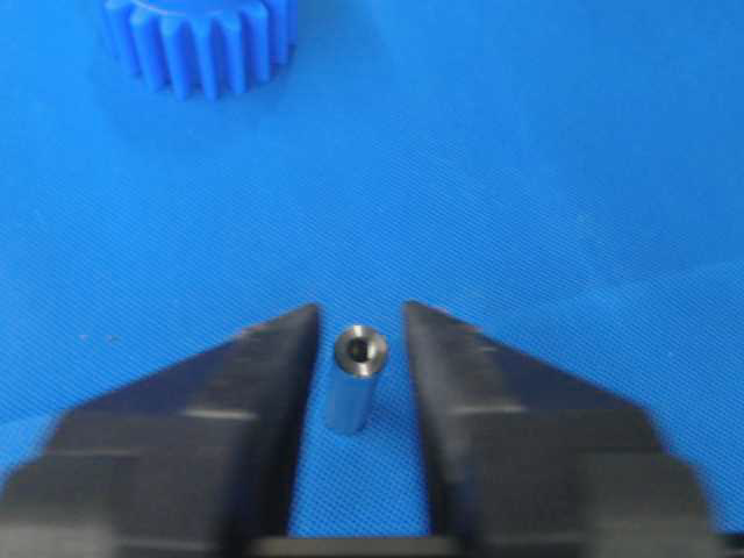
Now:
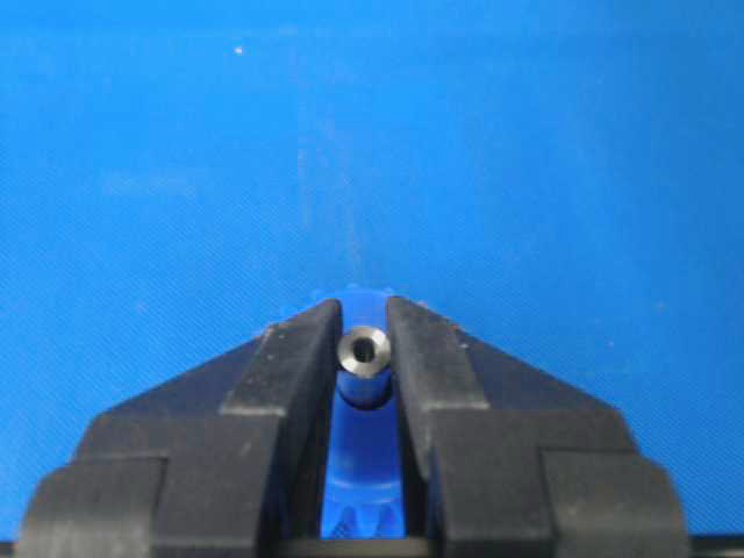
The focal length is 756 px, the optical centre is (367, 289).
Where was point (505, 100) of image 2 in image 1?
out of view
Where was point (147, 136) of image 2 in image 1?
out of view
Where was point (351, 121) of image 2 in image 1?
out of view
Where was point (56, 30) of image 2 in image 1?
out of view
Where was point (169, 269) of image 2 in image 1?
out of view
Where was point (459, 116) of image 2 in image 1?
out of view
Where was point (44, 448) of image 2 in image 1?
out of view
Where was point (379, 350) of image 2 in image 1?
moved
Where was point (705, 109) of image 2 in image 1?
out of view
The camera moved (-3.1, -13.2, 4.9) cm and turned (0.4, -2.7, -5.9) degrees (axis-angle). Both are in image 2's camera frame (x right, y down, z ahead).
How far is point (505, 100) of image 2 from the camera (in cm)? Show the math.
In image 1: out of view, so can't triangulate
Estimated depth ≈ 27.6 cm
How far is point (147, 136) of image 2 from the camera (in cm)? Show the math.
In image 1: out of view, so can't triangulate
Estimated depth ≈ 25.3 cm
